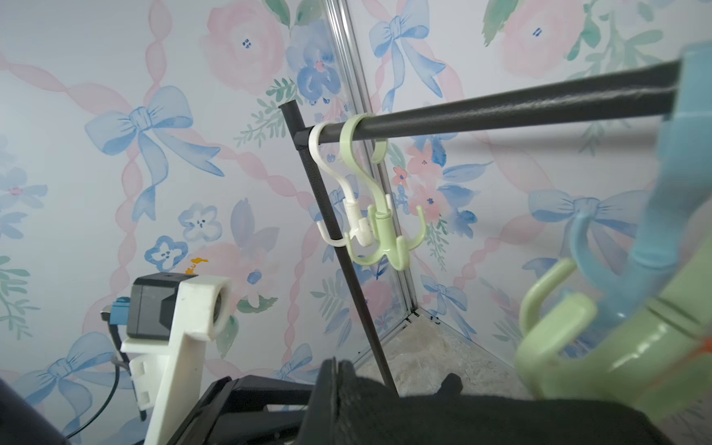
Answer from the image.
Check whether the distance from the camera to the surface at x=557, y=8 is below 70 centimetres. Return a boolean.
true
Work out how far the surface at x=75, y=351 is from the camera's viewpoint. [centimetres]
From the lens, the surface at x=75, y=351 is about 42.9 centimetres away.
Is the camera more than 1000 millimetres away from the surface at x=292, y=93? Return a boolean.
false
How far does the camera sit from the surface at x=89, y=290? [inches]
Relative to the camera, the surface at x=89, y=290 sits at a depth of 16.6 inches.
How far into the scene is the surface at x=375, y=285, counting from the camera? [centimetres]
The estimated depth of the surface at x=375, y=285 from the camera is 77.9 centimetres.
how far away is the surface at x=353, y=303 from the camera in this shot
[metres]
In this image, the depth of the surface at x=353, y=303 is roughly 0.747 metres.
